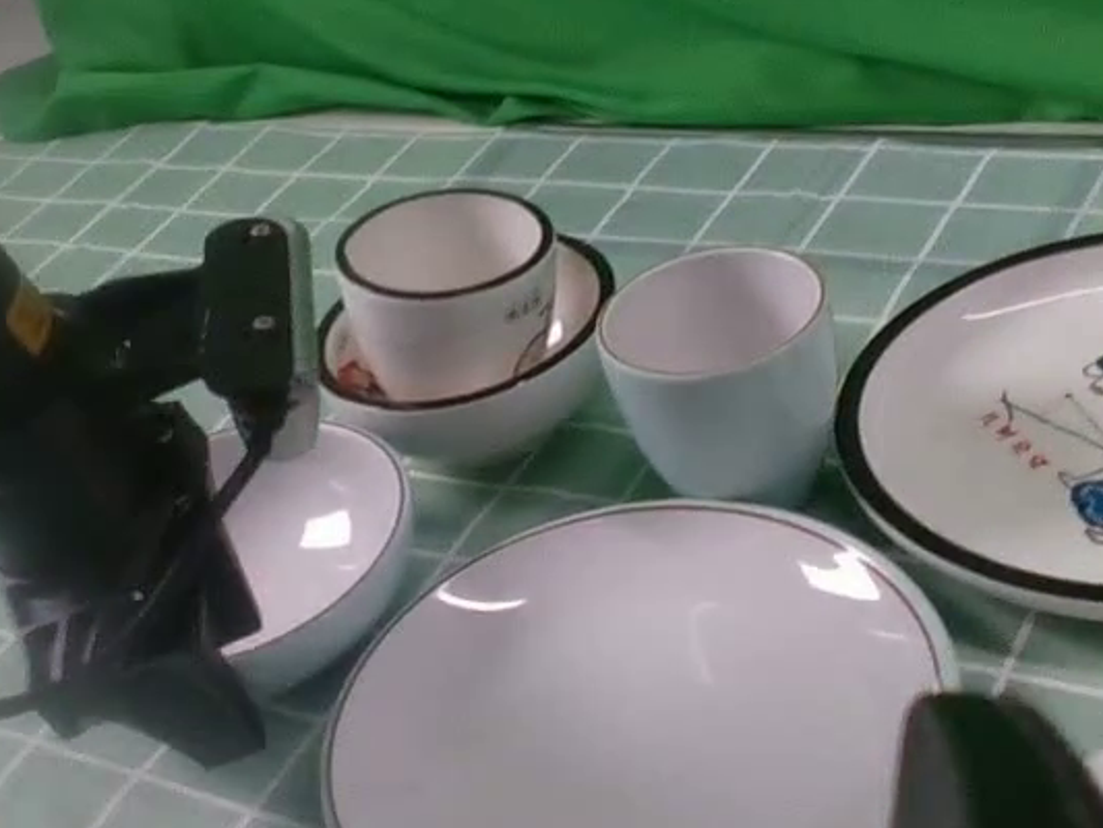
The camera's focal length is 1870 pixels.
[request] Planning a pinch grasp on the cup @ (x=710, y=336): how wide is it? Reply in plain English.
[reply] It's about 73 mm across.
